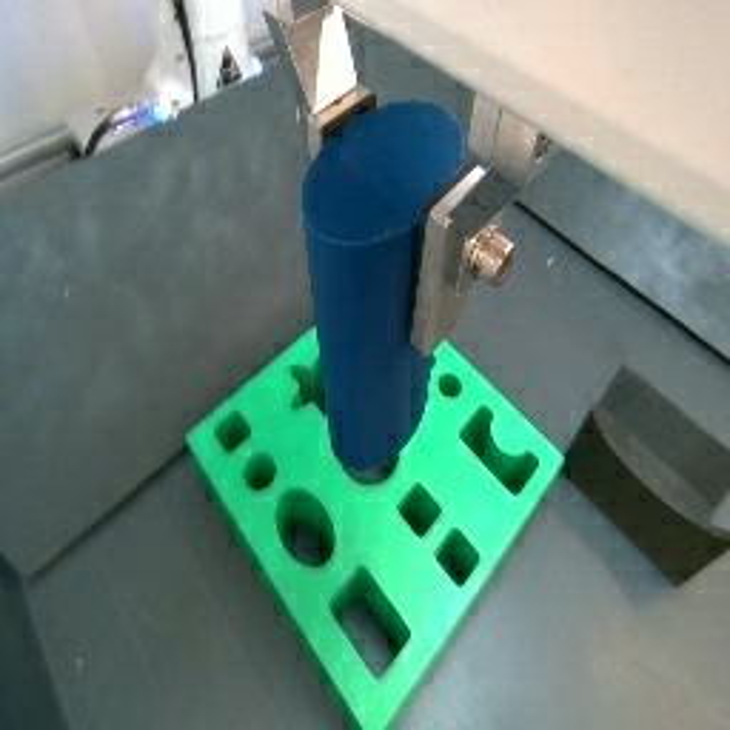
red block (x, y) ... Not in this picture
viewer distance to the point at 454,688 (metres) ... 0.33
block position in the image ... 372,517
